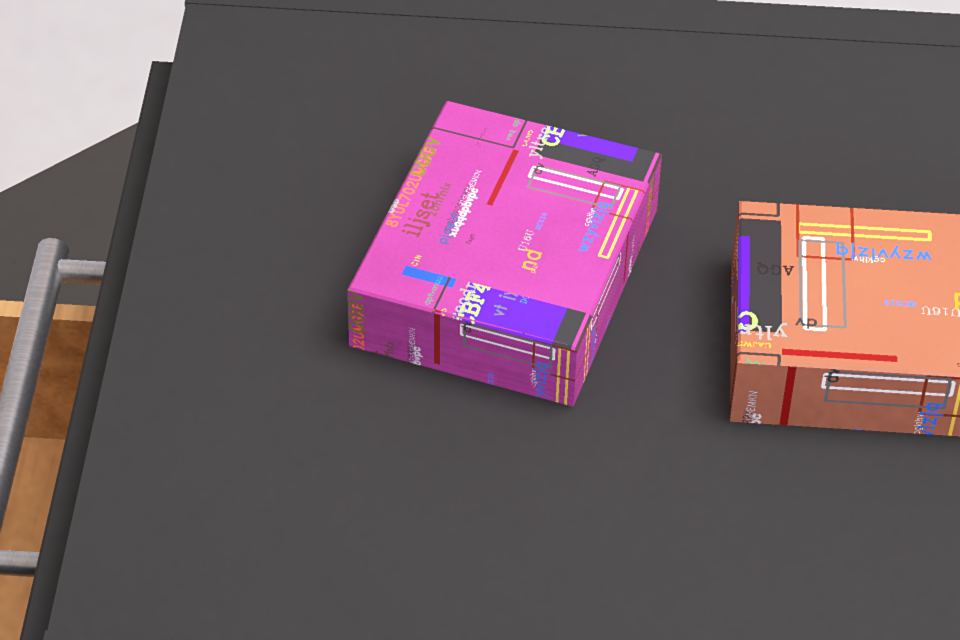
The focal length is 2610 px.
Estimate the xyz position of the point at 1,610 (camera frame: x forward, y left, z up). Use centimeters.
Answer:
(99.0, 18.2, -11.0)

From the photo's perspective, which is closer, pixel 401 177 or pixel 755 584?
pixel 755 584

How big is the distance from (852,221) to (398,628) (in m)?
0.191

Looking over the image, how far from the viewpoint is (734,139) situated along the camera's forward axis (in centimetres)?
85.5

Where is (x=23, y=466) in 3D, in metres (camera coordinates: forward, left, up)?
(1.038, 0.182, -0.058)

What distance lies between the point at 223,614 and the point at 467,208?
15.1cm

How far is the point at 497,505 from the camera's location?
2.463 feet

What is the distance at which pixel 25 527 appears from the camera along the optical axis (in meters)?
1.017

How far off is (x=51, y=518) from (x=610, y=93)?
0.238 meters

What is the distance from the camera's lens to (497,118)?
0.821 m

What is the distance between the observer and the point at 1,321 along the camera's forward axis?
997 mm

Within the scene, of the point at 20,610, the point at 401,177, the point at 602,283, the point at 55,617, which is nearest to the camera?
the point at 55,617

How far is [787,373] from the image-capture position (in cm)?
75.5

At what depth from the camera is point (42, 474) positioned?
1035 mm

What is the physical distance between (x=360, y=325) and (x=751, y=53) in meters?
0.187

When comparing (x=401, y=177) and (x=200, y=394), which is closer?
(x=200, y=394)

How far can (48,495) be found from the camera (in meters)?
1.028

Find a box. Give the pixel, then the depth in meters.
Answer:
(505, 252), 0.782 meters
